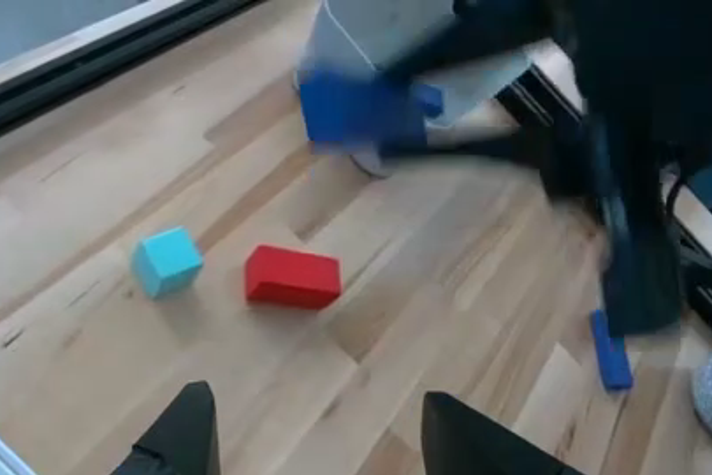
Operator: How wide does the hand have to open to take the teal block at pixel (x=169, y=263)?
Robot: approximately 4.4 cm
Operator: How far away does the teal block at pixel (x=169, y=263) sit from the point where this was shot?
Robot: approximately 34.8 cm
